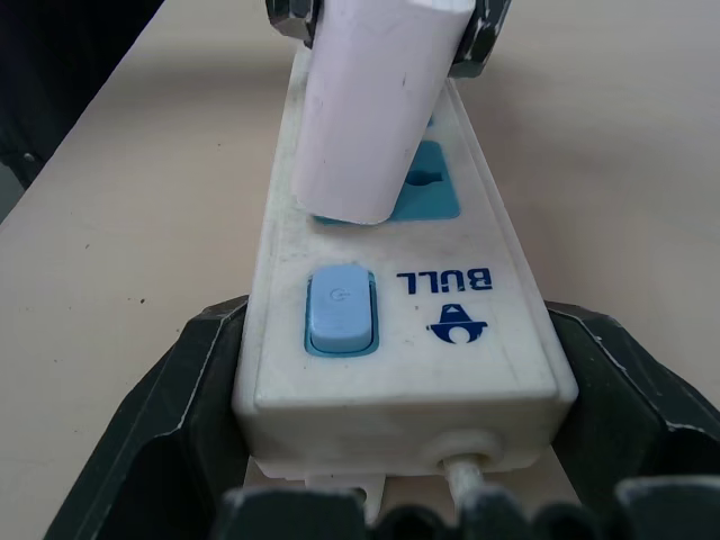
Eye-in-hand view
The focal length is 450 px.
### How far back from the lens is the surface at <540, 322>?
7.6 centimetres.

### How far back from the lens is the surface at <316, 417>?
7.1 centimetres.

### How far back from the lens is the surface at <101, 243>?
14.7 centimetres.

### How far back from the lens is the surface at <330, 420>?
7.2 centimetres.

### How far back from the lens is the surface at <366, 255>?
9.0 centimetres.

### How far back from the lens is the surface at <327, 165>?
8.8 centimetres.

